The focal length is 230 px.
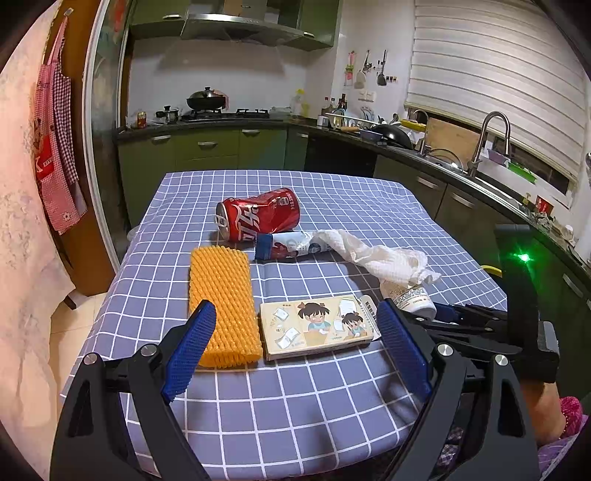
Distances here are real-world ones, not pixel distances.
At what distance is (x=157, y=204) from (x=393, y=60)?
1867 millimetres

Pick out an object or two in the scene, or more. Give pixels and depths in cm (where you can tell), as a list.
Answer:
- small blue-and-white wrapper tube [287, 247]: 27.6 cm
- dented red cola can [258, 214]: 28.9 cm
- orange foam net [221, 295]
- cartoon-printed box [317, 325]: 19.2 cm

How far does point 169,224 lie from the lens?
0.329 meters

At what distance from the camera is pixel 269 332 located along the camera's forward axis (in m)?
0.182

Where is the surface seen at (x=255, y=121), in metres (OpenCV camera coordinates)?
(-0.274, -0.880, 1.451)

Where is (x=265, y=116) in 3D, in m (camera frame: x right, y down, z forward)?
(-0.230, -1.038, 1.639)

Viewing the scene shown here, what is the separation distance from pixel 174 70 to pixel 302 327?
82.26 inches

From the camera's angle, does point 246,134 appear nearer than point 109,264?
No

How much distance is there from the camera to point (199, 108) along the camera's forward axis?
1.375m

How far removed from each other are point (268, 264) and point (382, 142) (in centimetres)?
117.7

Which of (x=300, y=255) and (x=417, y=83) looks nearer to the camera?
(x=300, y=255)

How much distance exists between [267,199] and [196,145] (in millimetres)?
1330

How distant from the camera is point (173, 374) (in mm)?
63

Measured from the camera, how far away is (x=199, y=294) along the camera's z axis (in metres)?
0.189

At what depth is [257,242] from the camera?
0.269 m

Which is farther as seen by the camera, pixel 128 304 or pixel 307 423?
pixel 128 304

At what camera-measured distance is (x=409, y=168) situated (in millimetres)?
896

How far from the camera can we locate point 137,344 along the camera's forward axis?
6.16 inches
